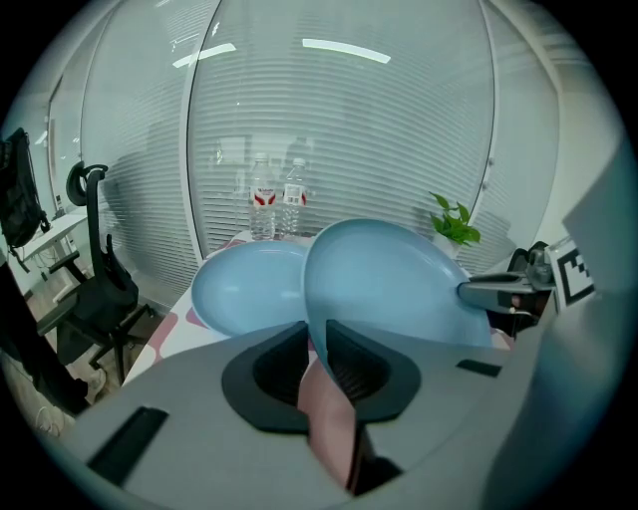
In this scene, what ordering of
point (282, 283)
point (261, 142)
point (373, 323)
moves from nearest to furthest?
point (373, 323)
point (282, 283)
point (261, 142)

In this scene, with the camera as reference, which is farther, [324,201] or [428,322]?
[324,201]

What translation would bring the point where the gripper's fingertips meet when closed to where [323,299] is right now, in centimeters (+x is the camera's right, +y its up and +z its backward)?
(-0.2, 0.8, -2.9)

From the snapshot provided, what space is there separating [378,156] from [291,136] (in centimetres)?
26.4

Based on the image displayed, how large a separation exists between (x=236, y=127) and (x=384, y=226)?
48.5 centimetres

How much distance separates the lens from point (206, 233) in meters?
0.497

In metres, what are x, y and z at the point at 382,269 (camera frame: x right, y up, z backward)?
(0.082, -0.023, -0.182)

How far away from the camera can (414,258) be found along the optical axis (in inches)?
8.08

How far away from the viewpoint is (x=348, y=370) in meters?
0.075

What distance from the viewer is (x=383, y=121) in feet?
1.102

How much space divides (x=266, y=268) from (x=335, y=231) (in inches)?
7.26

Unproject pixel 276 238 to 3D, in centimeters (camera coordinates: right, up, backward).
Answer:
(-11.7, 3.7, -41.8)

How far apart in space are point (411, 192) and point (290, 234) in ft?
1.411

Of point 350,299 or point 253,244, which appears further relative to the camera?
point 253,244

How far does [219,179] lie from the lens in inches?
16.06

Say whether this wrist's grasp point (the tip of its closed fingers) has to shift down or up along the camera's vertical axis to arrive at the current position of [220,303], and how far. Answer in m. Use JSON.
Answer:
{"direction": "down", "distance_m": 0.031}

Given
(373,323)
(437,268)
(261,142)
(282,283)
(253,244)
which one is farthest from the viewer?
(261,142)

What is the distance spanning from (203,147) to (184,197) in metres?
0.181

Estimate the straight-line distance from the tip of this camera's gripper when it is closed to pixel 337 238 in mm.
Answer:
100

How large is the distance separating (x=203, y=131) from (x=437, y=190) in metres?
0.813

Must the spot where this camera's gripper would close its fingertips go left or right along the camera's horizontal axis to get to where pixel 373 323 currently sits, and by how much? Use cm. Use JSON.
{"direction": "right", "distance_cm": 4.9}

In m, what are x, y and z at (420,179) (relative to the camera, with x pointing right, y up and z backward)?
(0.351, 0.246, -0.427)

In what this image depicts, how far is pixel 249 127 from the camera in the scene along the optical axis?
33.8 cm

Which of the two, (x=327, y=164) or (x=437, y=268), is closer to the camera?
(x=437, y=268)

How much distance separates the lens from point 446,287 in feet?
0.566

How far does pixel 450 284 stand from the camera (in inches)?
6.90

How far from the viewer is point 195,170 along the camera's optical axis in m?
0.380
